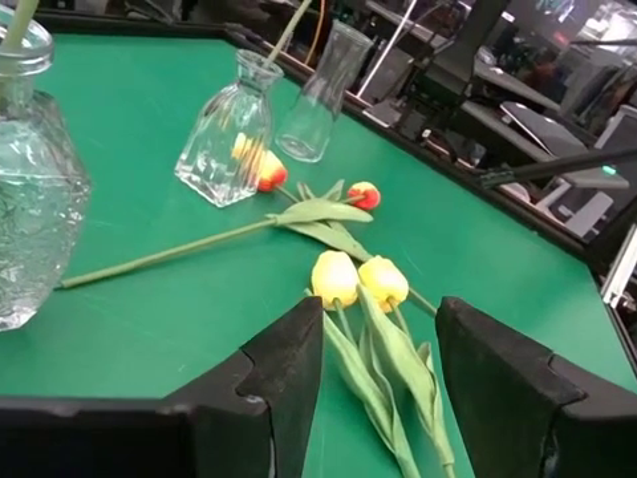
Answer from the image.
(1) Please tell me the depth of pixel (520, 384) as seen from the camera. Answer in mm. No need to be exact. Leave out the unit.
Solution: 64
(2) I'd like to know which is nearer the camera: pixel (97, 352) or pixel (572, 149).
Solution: pixel (97, 352)
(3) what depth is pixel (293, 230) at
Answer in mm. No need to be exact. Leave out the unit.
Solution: 366
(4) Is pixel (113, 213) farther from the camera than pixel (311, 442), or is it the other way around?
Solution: pixel (113, 213)
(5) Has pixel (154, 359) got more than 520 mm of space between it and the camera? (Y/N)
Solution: N.
